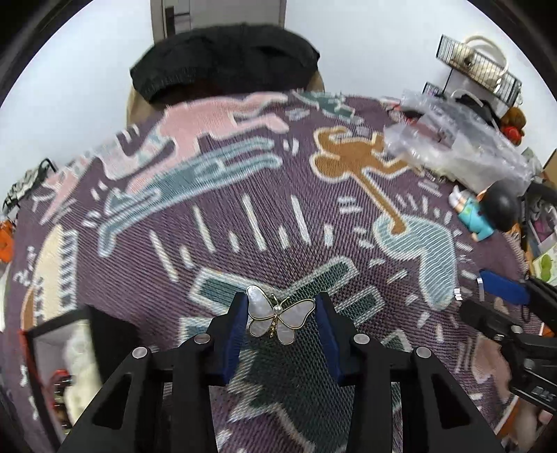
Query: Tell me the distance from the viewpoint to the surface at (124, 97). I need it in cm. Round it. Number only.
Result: 71
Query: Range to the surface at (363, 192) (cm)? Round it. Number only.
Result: 22
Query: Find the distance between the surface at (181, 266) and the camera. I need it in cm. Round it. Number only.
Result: 16
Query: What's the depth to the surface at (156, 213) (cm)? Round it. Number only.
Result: 19
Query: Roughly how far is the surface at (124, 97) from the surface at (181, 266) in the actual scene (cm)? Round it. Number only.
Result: 123
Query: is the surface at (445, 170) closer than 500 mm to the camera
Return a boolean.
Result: true
